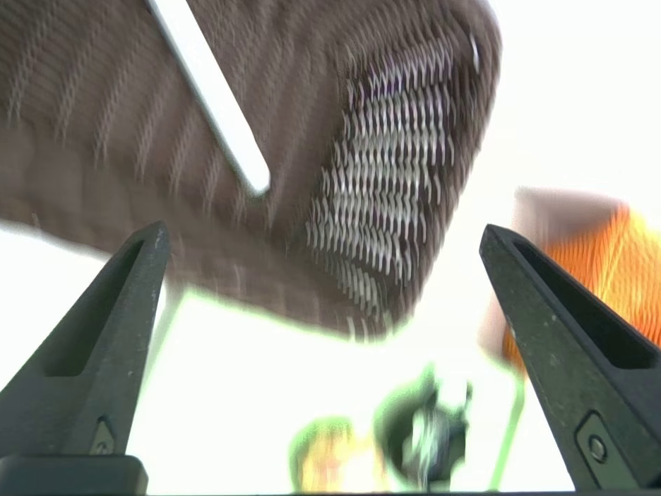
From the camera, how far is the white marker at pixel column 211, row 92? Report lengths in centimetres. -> About 26.6 centimetres.
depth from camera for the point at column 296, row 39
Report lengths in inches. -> Somewhere near 11.6 inches.
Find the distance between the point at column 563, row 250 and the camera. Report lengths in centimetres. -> It's 43.0 centimetres away.
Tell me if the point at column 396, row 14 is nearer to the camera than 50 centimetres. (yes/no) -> Yes.
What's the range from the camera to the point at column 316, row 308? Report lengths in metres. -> It's about 0.219 metres away.
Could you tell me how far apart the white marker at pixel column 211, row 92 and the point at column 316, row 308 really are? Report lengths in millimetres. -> Around 145 millimetres, point to point.
